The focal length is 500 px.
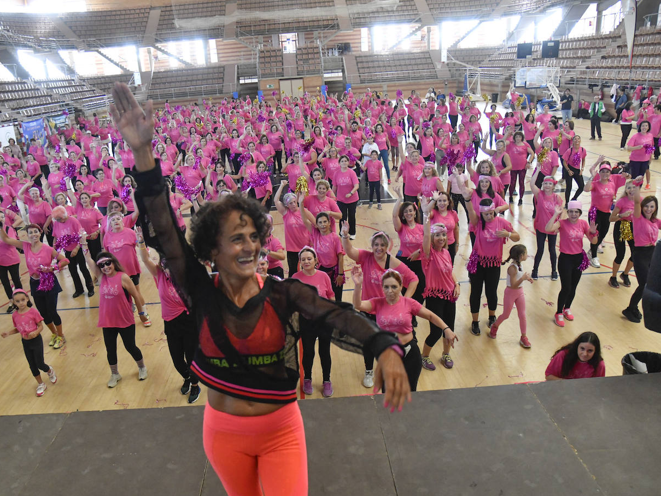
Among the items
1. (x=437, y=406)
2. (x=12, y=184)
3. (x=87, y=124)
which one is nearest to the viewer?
(x=437, y=406)

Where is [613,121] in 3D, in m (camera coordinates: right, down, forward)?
(11.71, -5.23, 20.81)

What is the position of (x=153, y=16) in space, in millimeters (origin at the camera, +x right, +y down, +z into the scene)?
(-11982, -15715, 33638)

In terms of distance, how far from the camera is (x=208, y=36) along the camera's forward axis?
108 feet

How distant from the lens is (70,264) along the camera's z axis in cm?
690

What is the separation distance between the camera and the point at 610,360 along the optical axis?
5.05m

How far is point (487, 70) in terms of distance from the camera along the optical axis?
3114 cm

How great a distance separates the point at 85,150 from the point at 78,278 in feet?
25.8

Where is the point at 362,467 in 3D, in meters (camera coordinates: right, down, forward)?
(0.18, 1.22, 2.77)

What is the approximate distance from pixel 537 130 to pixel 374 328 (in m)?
11.8

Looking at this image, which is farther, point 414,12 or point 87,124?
point 414,12

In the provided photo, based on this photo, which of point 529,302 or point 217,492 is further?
point 529,302

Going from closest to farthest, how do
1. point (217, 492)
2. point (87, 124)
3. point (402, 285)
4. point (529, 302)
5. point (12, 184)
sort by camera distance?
point (217, 492), point (402, 285), point (529, 302), point (12, 184), point (87, 124)

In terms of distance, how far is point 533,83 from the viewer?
24.6 m

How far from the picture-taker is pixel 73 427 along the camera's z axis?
310 centimetres

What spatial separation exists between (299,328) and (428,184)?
239 inches

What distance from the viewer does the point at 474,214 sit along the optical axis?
5.96 metres

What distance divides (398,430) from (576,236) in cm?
376

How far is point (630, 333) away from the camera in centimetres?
555

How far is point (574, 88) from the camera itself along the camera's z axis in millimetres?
23294

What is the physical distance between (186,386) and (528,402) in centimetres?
323

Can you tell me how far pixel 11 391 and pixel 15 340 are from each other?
1.27 meters

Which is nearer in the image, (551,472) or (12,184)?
(551,472)
